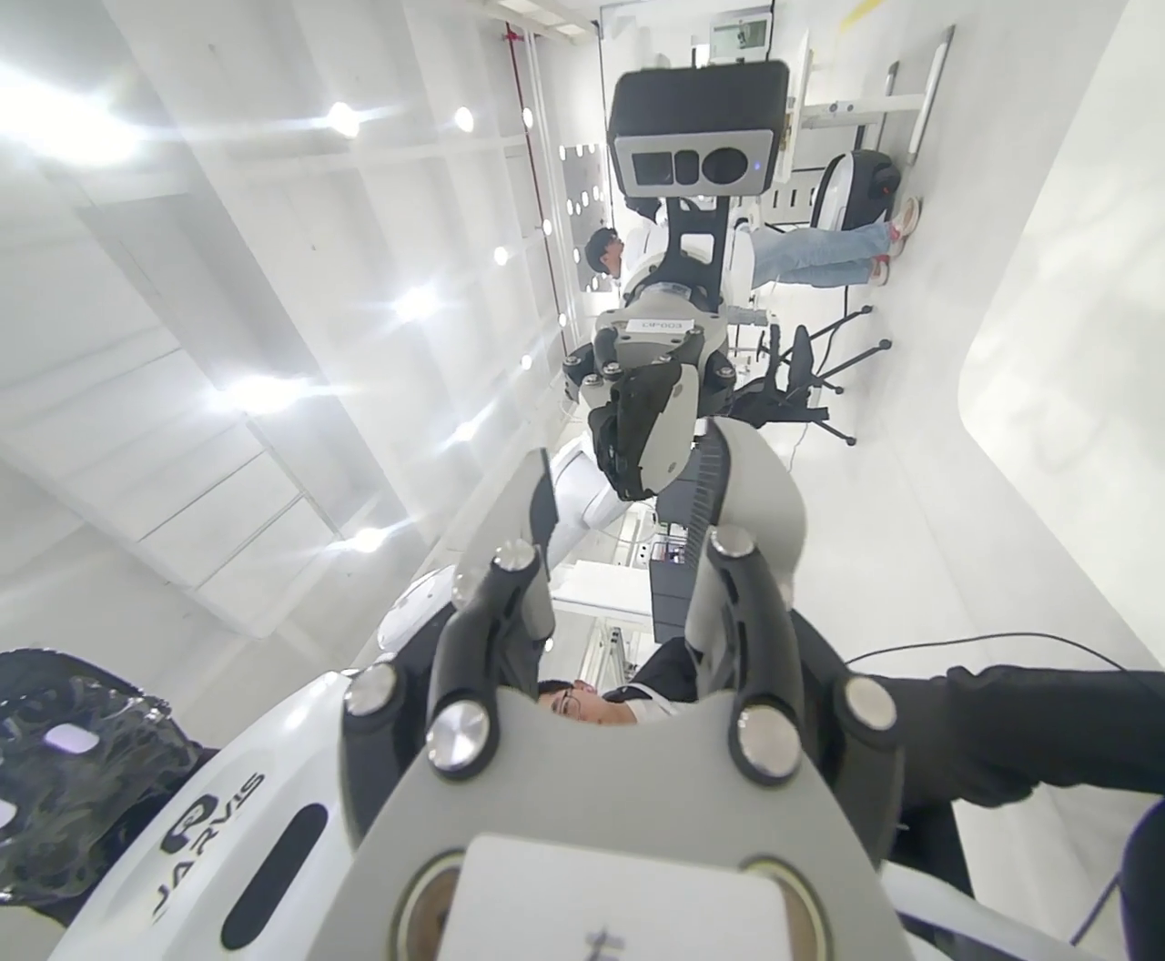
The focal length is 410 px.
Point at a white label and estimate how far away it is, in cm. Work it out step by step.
Pixel: (528, 899)
Opposite edges: (455, 898), (782, 898)
Span in the image = 782 - 455 = 327 px
Actual span ≈ 3.5 cm
Distance from the camera = focal length * actual span / span in the image = 410 * 3.5 / 327 = 4.4 cm
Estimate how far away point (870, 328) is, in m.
2.447
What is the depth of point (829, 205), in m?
2.534
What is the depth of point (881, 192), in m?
2.223
